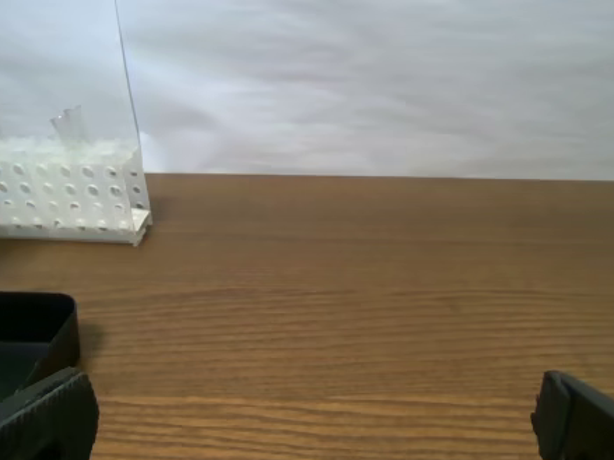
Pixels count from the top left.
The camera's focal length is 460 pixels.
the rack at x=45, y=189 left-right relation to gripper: left
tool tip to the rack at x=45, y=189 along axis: 341 mm
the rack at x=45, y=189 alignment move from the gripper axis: left 267 mm, down 79 mm
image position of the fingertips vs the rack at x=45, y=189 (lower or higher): lower
